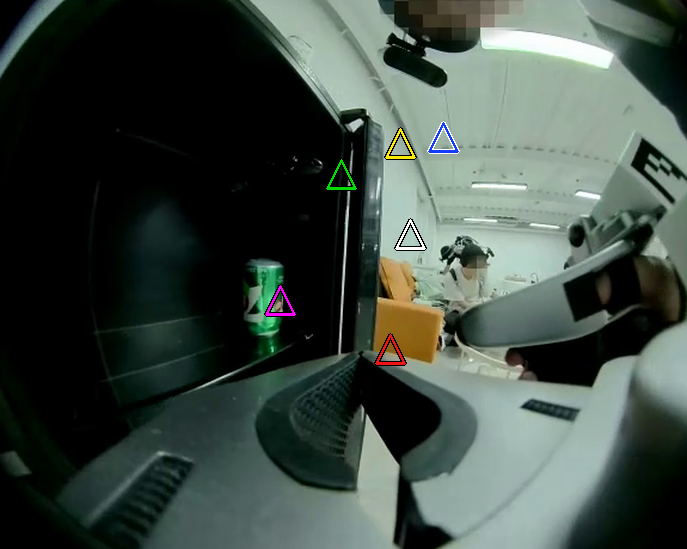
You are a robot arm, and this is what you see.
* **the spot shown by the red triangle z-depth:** 117 cm
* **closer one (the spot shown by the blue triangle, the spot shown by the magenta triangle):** the spot shown by the magenta triangle
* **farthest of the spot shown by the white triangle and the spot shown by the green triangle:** the spot shown by the white triangle
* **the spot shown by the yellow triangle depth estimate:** 211 cm
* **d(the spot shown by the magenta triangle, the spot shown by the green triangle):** 22 cm
